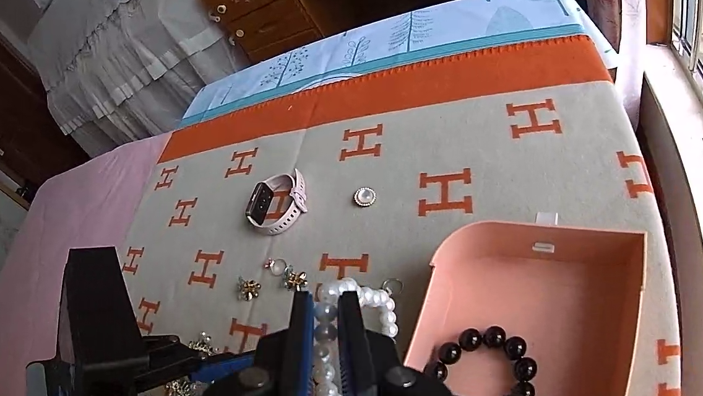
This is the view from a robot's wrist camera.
Prompt: If you cut the photo in half but wanted to keep the part of the peach jewelry box at (x=564, y=289), which half would you keep, left or right? Answer in JSON.
Response: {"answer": "right"}

Prompt: If a pan meant to centre the peach jewelry box at (x=564, y=289) went the right way but far too far, which edge of the view would the peach jewelry box at (x=564, y=289) drift toward, right or left? Answer in JSON.
Response: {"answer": "left"}

